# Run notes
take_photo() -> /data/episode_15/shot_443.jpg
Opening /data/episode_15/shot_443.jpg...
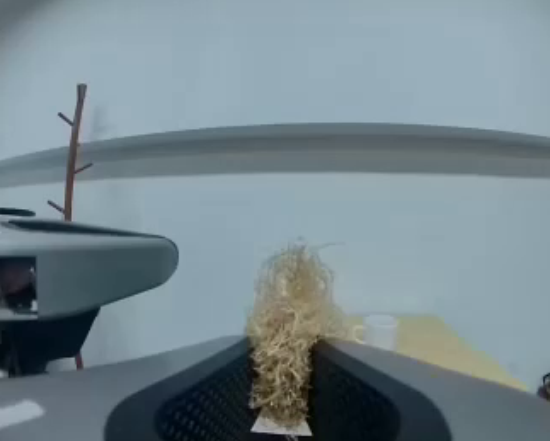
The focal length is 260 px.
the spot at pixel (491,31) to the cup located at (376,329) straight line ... 52.6 in
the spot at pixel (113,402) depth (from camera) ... 1.9 in
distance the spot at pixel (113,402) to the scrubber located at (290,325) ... 2.3 in
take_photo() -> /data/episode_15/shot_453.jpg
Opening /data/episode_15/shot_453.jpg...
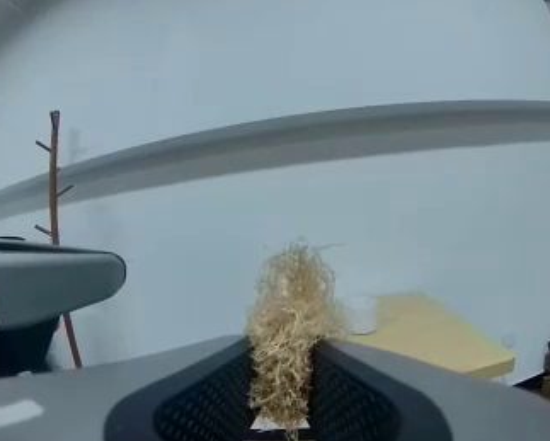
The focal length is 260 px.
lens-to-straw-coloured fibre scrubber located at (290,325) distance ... 3.4 in
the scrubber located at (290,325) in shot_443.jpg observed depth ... 3.5 in
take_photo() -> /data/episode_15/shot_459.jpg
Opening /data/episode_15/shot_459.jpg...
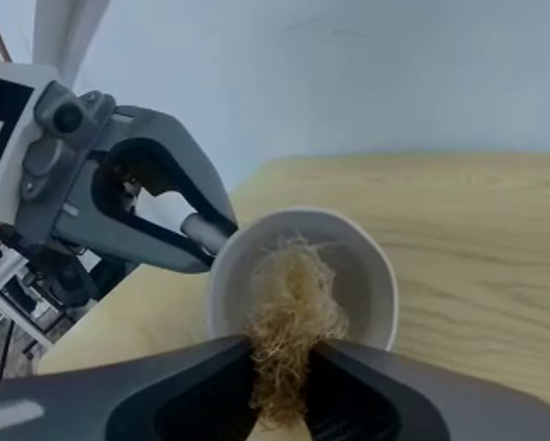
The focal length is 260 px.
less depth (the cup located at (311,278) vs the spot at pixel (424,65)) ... The cup located at (311,278)
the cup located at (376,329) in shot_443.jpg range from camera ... 25.9 in
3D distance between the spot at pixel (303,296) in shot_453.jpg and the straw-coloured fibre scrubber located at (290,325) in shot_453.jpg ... 0.4 in
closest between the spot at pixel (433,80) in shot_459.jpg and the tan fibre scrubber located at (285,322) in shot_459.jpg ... The tan fibre scrubber located at (285,322) in shot_459.jpg
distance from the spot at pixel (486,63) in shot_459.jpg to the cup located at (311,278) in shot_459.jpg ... 14.7 in
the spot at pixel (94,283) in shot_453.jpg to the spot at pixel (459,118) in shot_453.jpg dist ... 51.6 in
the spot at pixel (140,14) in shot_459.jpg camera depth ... 19.7 in
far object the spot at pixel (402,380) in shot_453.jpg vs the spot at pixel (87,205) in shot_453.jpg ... The spot at pixel (87,205) in shot_453.jpg
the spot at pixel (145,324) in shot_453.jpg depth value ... 45.4 in
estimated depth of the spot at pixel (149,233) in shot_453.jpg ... 45.1 in
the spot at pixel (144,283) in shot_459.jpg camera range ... 15.2 in
